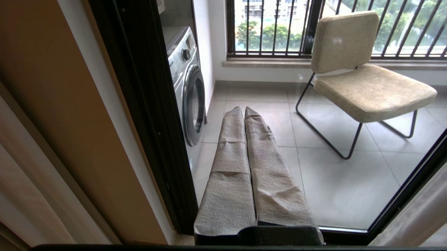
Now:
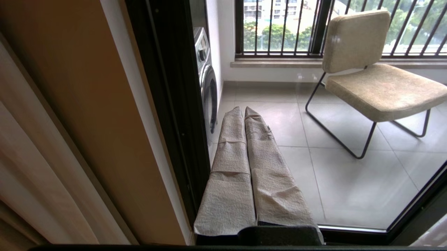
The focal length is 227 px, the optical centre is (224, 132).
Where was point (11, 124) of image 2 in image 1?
out of view
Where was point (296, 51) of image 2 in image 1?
[287, 51]
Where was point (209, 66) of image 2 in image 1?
[195, 65]
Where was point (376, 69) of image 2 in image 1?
[365, 70]
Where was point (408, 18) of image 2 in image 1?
[399, 19]
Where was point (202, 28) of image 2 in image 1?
[188, 27]
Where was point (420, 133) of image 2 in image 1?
[408, 134]
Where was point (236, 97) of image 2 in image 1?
[227, 96]
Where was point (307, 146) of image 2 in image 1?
[295, 146]
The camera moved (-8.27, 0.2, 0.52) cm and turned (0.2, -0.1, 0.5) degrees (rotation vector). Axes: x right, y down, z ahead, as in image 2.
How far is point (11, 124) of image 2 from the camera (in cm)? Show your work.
Match in image 1: out of view, so can't triangulate
Estimated depth ≈ 47.8 cm
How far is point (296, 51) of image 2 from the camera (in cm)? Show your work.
Match in image 1: (287, 51)
Lens distortion: small
Without the rotation = (287, 51) rotated by (-0.2, 0.1, -0.5) degrees = (287, 51)
Parallax in x = 287 − 296 = -9 px, too small to triangulate
Estimated depth ≈ 210.3 cm
